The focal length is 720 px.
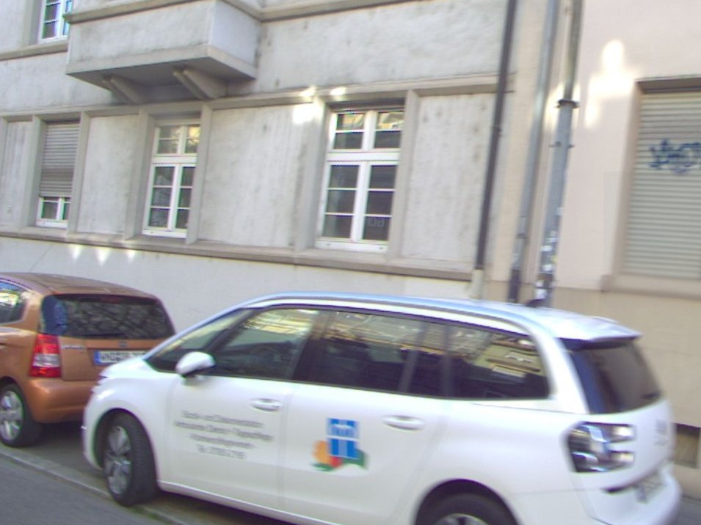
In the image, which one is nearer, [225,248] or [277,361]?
[277,361]

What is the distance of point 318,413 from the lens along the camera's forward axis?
14.6 ft

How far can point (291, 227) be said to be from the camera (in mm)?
10261

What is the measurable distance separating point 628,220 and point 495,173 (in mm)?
1614

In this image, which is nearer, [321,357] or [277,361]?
[321,357]

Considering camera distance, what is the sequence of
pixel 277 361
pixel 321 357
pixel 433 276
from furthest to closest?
1. pixel 433 276
2. pixel 277 361
3. pixel 321 357

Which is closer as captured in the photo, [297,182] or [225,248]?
[297,182]

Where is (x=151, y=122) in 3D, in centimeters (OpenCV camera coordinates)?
(-311, -215, 1278)

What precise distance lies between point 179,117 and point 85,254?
2920 mm

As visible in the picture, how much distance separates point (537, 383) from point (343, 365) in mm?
1240

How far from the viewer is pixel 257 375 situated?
4849 mm

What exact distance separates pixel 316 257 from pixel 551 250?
3.62m

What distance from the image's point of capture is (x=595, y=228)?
7.30m

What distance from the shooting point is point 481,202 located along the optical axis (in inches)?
325

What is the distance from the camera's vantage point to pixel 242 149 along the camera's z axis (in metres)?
11.1

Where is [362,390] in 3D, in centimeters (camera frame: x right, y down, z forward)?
(7, 73, 430)

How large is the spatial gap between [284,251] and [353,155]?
1.57 metres

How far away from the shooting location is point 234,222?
11.1 m

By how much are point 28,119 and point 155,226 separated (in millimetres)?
4032

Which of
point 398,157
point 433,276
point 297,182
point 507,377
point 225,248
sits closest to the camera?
point 507,377

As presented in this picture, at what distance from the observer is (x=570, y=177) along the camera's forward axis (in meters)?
7.56

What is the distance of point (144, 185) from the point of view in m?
12.7

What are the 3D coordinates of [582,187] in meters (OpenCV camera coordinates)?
(2.45, -0.78, 7.47)
